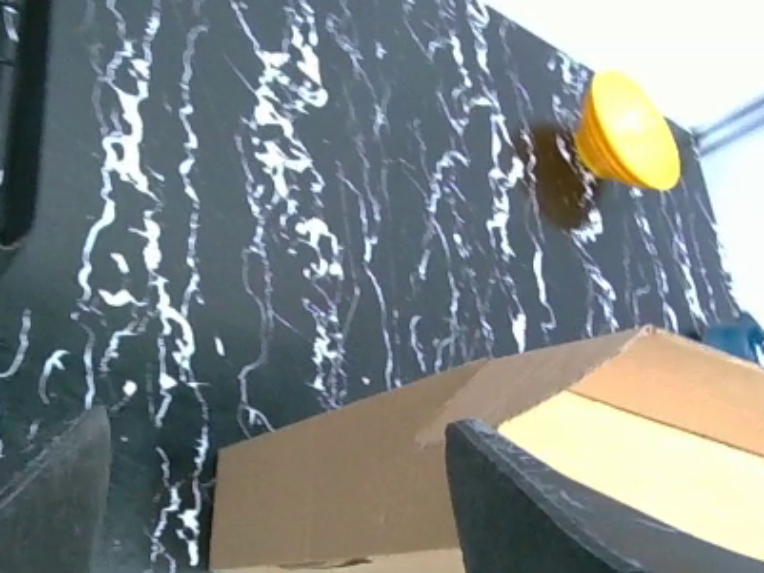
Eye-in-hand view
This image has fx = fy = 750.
side-to-side offset of the paper box at (728,450) from fingertips

right 18.5 centimeters

If we only count the gripper's forward direction, how far is the paper box at (728,450) from the fingertips?

8.2 centimeters

